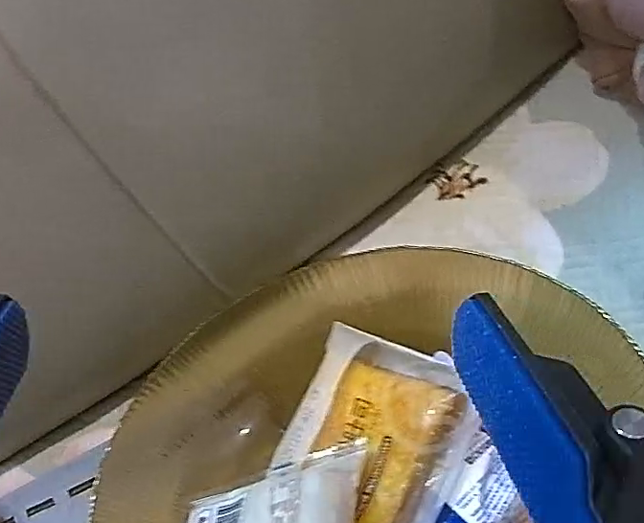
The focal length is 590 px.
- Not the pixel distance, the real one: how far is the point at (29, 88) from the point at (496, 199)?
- My estimate is 10.9 inches.
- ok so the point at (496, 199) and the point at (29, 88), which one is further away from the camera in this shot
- The point at (496, 199) is the more distant one.
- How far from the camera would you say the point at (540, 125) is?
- The point at (540, 125) sits about 14.6 inches away.
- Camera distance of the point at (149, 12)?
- 9.5 inches.
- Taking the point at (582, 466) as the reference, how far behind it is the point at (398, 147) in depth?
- It's 10.7 inches deeper.
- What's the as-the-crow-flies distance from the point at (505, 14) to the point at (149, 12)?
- Approximately 8.5 inches.
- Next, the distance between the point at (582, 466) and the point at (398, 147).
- Estimated: 11.4 inches.
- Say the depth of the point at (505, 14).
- That's 12.9 inches.
